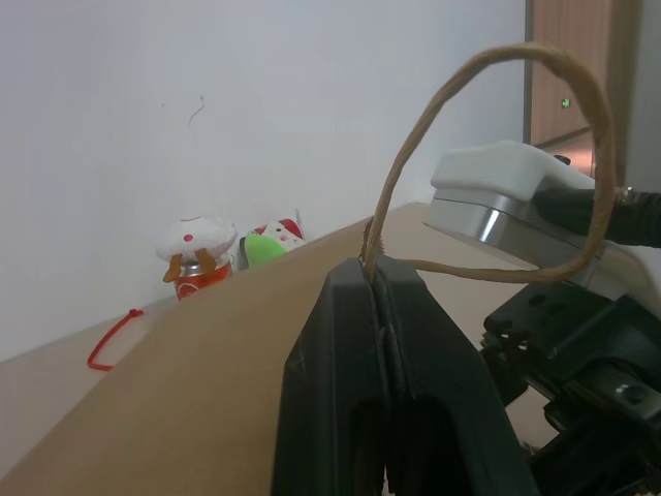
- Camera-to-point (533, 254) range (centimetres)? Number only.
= 12.1
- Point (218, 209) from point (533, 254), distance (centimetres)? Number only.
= 50.9
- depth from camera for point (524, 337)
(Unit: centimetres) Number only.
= 13.0
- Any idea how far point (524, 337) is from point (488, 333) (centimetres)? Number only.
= 1.3
